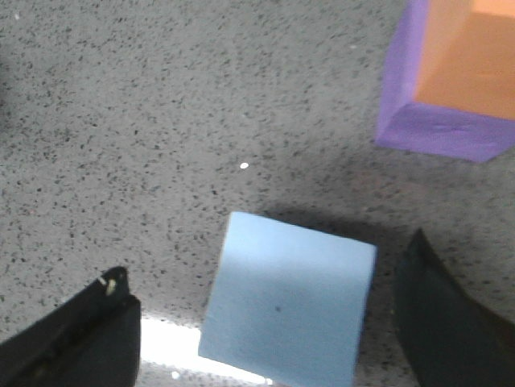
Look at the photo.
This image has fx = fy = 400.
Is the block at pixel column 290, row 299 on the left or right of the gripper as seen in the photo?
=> Right
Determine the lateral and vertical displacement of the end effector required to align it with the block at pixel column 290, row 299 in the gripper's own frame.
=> Right by 0.010 metres; down by 0.025 metres
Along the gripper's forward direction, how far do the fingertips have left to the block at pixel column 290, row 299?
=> 0.031 metres
